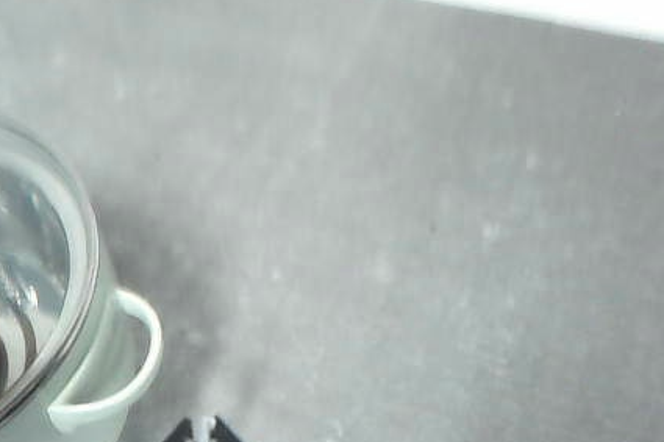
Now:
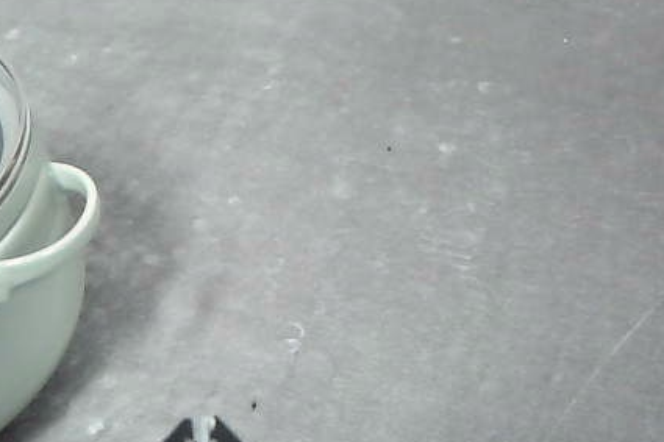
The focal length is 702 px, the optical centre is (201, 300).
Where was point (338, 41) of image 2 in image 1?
[387, 94]
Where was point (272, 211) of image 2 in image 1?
[315, 291]
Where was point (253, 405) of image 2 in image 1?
out of view
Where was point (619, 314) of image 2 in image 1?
[646, 437]
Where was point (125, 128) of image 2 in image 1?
[171, 182]
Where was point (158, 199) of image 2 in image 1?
[203, 268]
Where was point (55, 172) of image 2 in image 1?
[120, 299]
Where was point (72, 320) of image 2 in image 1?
[123, 418]
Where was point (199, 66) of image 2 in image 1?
[246, 113]
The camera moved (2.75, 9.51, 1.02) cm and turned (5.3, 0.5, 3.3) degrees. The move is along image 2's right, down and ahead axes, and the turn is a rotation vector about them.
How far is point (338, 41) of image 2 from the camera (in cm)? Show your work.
Match in image 1: (387, 94)
Lens distortion: small
With the camera's turn undone = (387, 94) rotated by (-5.3, -0.5, -3.3) degrees = (366, 153)
Shift in y = 153 - 41 = 112 px
Pixels from centre = 153 - 300 = -147 px
Depth = (focal length * move down - pixels from centre * move ahead) / shift = (702 * 9.51 - (-147) * 1.02) / 112 = (6676.02 - (-149.94)) / 112 = 6825.96 / 112 = 60.9 cm
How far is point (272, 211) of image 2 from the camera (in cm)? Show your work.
Match in image 1: (315, 291)
Lens distortion: small
With the camera's turn undone = (315, 291) rotated by (-5.3, -0.5, -3.3) degrees = (310, 350)
Shift in y = 350 - 211 = 139 px
Pixels from centre = 350 - 300 = 50 px
Depth = (focal length * move down - pixels from centre * move ahead) / shift = (702 * 9.51 - 50 * 1.02) / 139 = (6676.02 - 51) / 139 = 6625.02 / 139 = 47.7 cm
